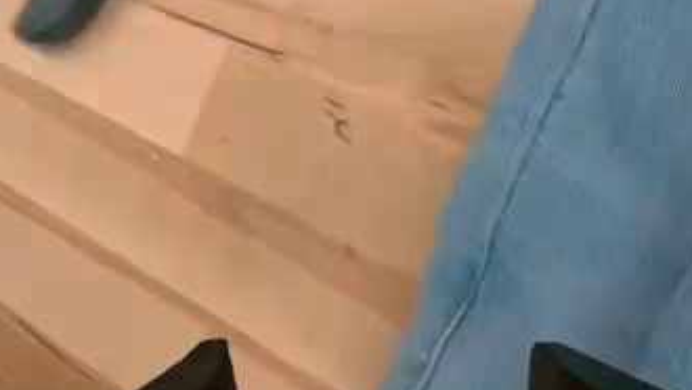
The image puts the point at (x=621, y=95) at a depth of 184 mm.
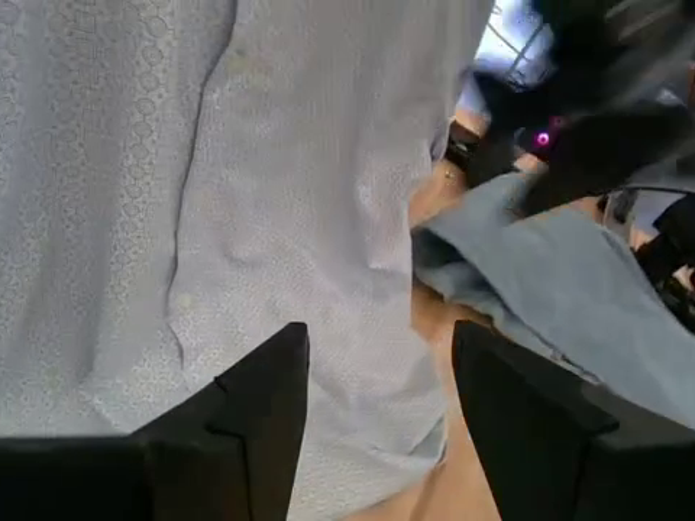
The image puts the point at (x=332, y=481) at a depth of 392 mm.
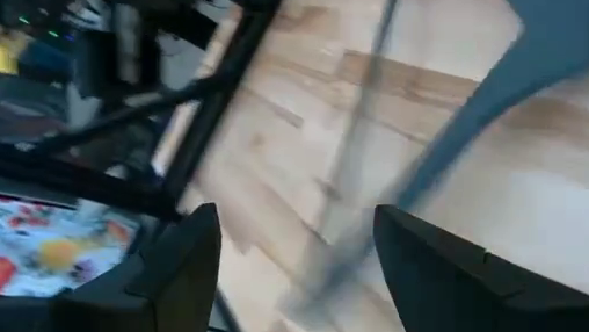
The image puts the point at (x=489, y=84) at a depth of 283 mm.
